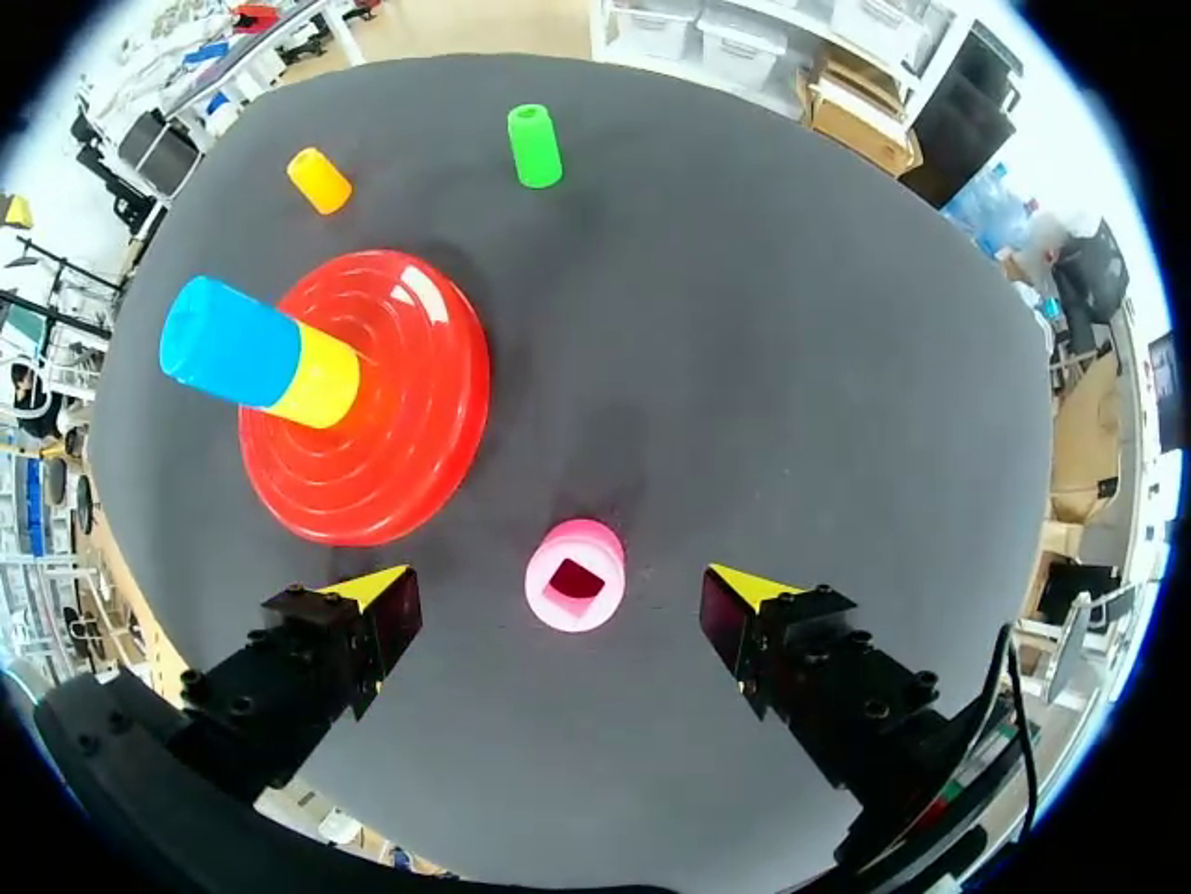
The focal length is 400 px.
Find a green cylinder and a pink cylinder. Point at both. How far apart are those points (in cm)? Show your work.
Green cylinder: pixel (531, 129), depth ≈ 16.6 cm
Pink cylinder: pixel (577, 567), depth ≈ 13.3 cm
Offset in the image plane ≈ 21.4 cm
Depth offset = 16.6 − 13.3 = 3.3 cm
Total distance = √(offset in the image plane² + depth offset²) = √(21.4² + 3.3²) = 21.7 cm
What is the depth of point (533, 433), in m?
0.192
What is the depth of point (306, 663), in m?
0.050
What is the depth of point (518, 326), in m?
0.201
